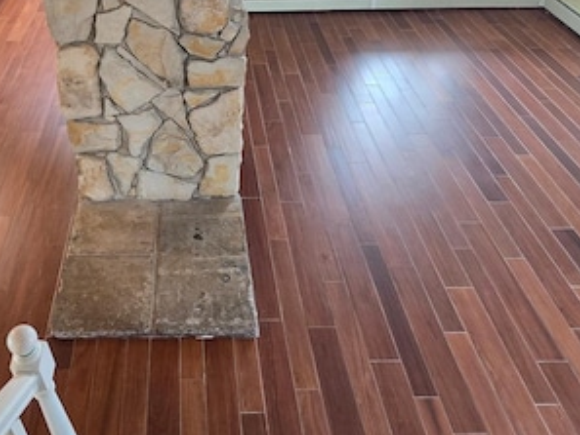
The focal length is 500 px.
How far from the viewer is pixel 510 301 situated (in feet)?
9.04

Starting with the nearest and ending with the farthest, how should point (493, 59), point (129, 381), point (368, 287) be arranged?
point (129, 381) < point (368, 287) < point (493, 59)

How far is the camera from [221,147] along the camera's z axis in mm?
2636

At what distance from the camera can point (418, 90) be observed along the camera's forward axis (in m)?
4.04

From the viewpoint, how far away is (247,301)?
2470mm

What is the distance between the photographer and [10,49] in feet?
12.7

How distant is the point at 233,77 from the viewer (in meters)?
2.34

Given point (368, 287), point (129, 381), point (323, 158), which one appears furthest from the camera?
point (323, 158)

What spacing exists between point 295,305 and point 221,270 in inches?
15.2

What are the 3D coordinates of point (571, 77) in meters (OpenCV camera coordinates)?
(2.12, -1.15, 4.42)

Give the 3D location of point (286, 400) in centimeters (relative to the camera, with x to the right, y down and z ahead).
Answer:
(-5, 72, 223)

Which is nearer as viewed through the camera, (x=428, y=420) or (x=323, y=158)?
(x=428, y=420)

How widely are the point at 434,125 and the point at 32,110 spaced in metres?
2.87

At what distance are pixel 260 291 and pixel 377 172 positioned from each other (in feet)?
3.89

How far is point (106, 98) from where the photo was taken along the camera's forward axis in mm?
2294

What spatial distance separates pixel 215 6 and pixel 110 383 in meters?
1.67

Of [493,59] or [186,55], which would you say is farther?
[493,59]

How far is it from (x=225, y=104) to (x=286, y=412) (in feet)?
4.51

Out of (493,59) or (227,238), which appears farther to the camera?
(493,59)

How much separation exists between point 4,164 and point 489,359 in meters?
2.80

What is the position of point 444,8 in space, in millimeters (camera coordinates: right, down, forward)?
(1447, -2072, 5117)

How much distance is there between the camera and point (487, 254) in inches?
116

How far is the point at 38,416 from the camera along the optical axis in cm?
199
